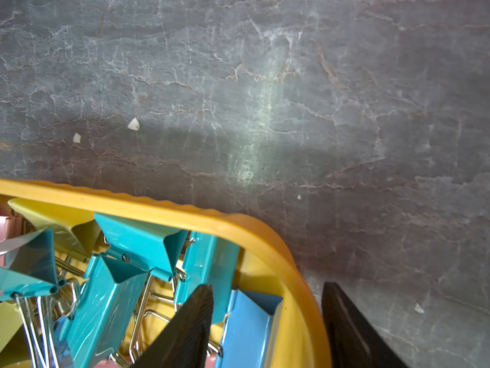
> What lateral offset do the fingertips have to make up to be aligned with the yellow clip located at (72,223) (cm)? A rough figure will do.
12cm to the left
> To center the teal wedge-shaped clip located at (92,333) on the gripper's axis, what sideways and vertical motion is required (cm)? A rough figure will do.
10cm to the left, then 4cm down
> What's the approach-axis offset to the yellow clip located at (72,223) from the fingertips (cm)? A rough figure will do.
4cm
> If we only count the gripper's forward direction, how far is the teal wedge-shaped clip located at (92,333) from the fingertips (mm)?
7mm
